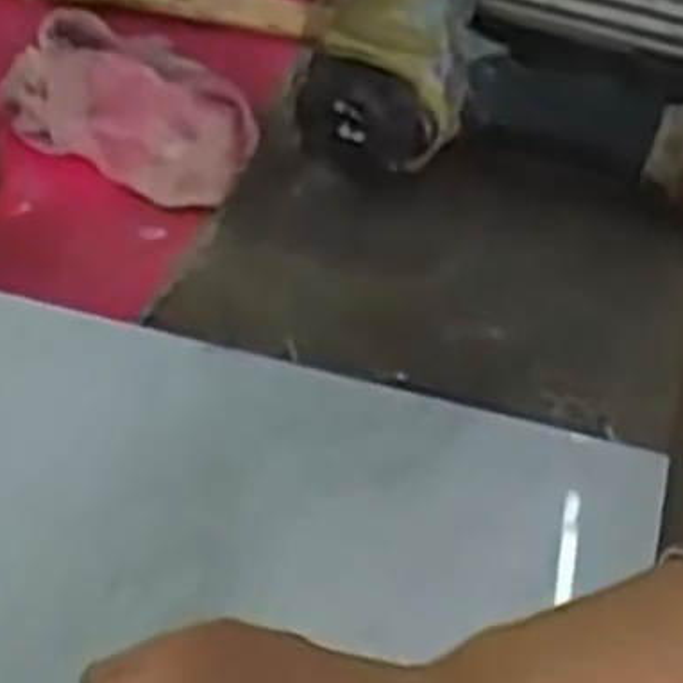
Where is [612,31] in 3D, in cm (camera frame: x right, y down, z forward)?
(12.8, -14.7, 63.9)

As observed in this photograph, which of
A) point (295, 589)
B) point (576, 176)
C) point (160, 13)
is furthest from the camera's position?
point (160, 13)

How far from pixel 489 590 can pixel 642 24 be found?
0.995 ft

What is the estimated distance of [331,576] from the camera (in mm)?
467

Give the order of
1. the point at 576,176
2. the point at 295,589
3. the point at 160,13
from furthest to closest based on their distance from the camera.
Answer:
the point at 160,13
the point at 576,176
the point at 295,589

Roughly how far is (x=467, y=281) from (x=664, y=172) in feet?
0.310

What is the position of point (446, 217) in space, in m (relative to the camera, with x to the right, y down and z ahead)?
(0.045, -0.054, 0.584)

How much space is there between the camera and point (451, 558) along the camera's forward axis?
18.67 inches

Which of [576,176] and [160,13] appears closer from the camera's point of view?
[576,176]

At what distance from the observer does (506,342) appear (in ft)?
1.794

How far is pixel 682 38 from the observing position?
63.4 cm

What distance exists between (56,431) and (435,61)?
22.7 centimetres

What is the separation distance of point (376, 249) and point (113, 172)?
12.3 centimetres

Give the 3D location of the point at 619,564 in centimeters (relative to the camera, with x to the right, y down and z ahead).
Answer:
(9.8, 7.8, 47.9)

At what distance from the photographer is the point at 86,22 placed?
2.038ft

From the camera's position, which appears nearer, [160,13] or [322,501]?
[322,501]

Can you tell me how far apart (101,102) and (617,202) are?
23.1 cm

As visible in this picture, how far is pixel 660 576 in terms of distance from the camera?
0.345 m

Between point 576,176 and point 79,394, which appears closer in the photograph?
point 79,394

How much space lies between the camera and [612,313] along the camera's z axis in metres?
0.562

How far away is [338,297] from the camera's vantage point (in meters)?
0.560

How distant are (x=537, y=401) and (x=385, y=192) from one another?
0.404 ft

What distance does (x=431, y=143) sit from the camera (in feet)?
1.907
